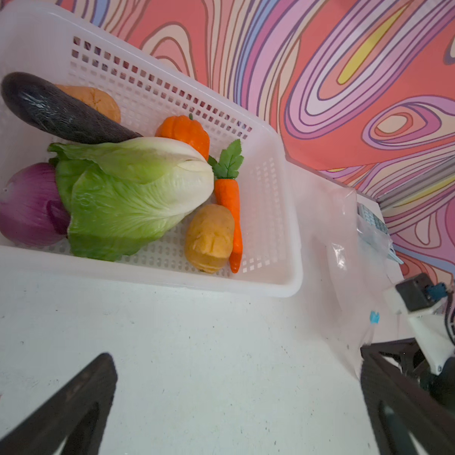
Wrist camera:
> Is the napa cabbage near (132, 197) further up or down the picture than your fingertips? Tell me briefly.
In the picture, the napa cabbage near (132, 197) appears further up.
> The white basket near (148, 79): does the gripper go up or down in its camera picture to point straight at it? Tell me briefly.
Nudge it up.
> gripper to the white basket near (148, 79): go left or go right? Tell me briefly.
Should be left.
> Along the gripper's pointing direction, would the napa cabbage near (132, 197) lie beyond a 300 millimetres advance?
No
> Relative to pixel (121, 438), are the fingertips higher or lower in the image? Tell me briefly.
The fingertips are higher in the image.
